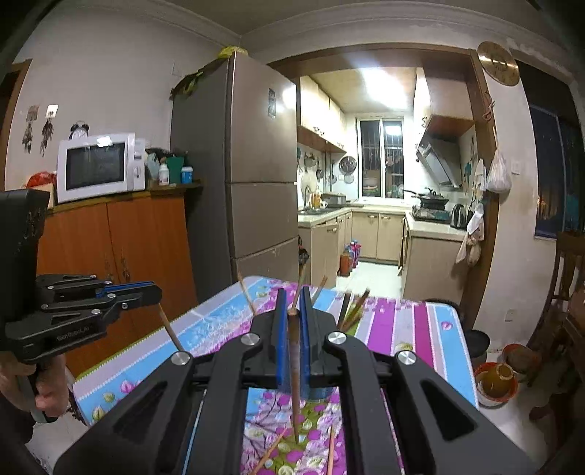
Relative to the camera, the point at (372, 177) sits at a depth of 3.39 meters.
Taking the point at (173, 364) as the reference, the point at (193, 83) is farther away by 0.90 meters.
The camera is separated from the point at (433, 265) by 1.44 meters.
The point at (381, 108) appears at a camera distance of 2.77 meters.
